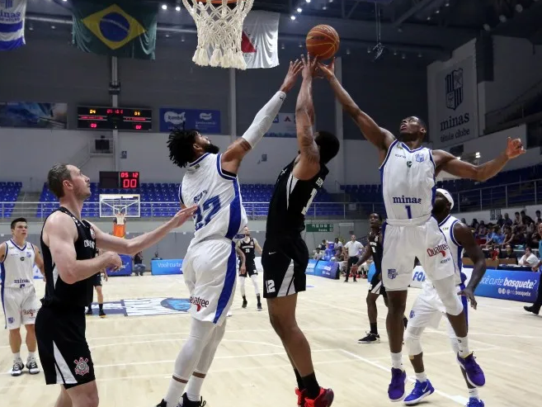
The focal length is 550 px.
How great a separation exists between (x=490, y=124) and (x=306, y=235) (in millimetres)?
11448

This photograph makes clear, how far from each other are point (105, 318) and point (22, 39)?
14134 mm

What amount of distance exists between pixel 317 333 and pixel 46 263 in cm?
698

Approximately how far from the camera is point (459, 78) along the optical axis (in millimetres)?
31368

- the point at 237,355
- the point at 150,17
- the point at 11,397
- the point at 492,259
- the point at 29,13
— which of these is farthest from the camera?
the point at 29,13

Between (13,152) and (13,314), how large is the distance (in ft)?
85.8

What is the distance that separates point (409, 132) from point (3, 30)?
2075cm

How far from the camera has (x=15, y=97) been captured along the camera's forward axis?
30700mm

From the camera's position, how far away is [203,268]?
3886 millimetres

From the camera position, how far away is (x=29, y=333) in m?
6.90

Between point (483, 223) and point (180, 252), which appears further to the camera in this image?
point (180, 252)

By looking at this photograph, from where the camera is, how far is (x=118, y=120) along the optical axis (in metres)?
30.0

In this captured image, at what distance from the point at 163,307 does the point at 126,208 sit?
15.7m

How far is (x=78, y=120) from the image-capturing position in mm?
30057

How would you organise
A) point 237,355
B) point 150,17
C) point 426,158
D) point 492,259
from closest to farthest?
point 426,158, point 237,355, point 492,259, point 150,17

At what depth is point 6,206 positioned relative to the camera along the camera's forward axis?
2863 cm

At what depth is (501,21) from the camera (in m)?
27.3

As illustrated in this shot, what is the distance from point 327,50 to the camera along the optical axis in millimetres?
4495

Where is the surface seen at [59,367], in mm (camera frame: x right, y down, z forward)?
(-1207, 942, 3184)

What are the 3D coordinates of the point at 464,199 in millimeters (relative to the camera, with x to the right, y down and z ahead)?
(9506, -196, 26945)

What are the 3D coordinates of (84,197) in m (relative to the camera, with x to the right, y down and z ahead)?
(-1.17, -0.03, 3.54)

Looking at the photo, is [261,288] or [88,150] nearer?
[261,288]

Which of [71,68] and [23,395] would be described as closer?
[23,395]
